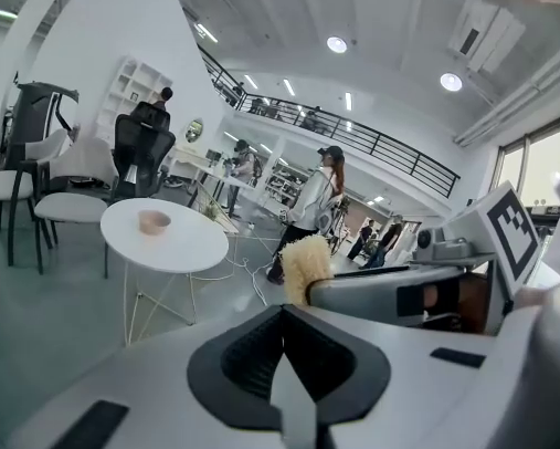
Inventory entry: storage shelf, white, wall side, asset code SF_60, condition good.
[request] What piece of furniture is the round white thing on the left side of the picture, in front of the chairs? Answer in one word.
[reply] Table
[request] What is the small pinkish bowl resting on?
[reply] The small pinkish bowl is resting on a round white table.
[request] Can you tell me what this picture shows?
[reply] It shows a wide-angle view of a bright, high-ceilinged indoor workspace with tables, chairs, several people and an upper walkway with a railing, seen from behind a dark gripper.
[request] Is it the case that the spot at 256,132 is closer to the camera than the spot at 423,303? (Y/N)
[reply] N
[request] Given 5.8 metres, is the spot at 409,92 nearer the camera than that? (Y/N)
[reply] Y
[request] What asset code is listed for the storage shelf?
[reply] The asset code listed for the storage shelf is SF_60.
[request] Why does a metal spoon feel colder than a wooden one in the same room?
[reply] Metal conducts heat away from your hand faster than wood does, so it feels colder even at the same temperature.
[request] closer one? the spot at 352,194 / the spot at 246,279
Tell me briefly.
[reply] Should be the spot at 246,279.
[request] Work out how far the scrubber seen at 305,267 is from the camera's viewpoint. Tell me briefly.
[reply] It's about 0.13 metres away.
